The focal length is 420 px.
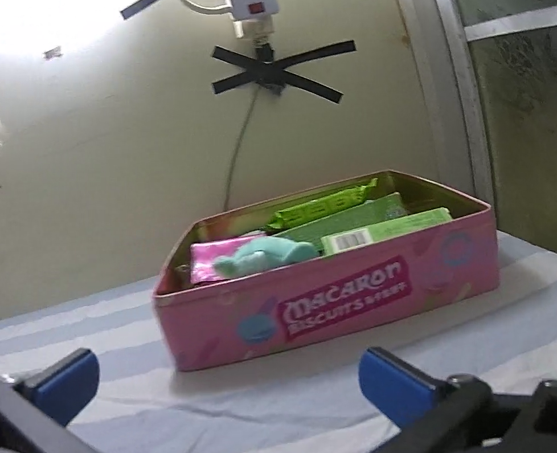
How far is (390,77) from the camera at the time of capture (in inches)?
25.14

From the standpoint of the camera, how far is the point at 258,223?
60.9 centimetres

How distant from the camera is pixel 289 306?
1.057 ft

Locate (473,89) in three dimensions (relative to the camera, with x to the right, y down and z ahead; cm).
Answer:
(29.9, -21.0, 57.7)

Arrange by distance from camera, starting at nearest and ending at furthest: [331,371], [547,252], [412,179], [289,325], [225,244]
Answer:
[331,371], [289,325], [547,252], [225,244], [412,179]

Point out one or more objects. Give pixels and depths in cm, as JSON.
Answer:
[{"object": "mint soft toy", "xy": [264, 256], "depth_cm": 33.4}, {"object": "pink rectangular biscuit tin", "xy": [338, 313], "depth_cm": 32.7}]

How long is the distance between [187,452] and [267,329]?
0.382ft

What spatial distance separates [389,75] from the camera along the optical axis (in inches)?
25.07

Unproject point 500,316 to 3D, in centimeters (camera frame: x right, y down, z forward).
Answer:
(17.6, 6.7, 29.8)

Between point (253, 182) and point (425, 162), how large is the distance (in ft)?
0.952

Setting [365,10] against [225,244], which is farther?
[365,10]

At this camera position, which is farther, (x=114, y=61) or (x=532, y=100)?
(x=114, y=61)

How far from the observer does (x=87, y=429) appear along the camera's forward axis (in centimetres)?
27.9

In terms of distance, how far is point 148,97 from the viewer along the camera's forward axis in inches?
22.89

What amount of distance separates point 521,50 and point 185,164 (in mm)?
502

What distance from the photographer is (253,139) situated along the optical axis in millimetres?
623

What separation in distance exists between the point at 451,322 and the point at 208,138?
433 mm

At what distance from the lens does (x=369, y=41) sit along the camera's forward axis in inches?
24.41
